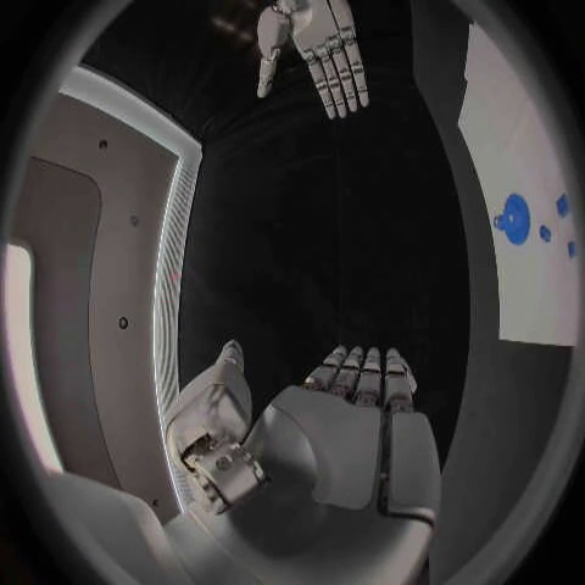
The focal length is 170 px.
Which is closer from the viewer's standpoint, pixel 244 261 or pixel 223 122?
pixel 244 261

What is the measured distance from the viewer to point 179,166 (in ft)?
4.735

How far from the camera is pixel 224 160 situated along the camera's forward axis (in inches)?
49.57

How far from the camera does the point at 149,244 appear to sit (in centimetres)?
129.3

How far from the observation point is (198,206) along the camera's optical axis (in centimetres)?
142.5

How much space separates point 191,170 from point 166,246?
2.564 feet

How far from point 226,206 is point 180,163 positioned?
1.079 m

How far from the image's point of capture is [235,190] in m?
1.119

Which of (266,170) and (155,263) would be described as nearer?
(266,170)

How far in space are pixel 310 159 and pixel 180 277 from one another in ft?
4.923

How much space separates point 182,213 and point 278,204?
4.433 ft

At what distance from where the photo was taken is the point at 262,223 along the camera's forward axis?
904mm

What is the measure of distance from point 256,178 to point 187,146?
4.505 feet

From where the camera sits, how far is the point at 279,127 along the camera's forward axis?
0.951m

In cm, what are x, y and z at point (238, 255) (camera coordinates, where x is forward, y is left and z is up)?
(94.7, 34.0, 18.0)

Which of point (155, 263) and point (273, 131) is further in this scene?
point (155, 263)

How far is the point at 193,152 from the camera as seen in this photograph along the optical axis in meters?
1.503

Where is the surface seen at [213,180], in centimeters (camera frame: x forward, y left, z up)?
(131.1, 75.9, 83.7)

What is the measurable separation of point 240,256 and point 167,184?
4.812 ft

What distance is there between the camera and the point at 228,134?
1.286 meters

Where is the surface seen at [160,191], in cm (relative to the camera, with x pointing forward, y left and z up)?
(135.1, 149.3, 89.5)
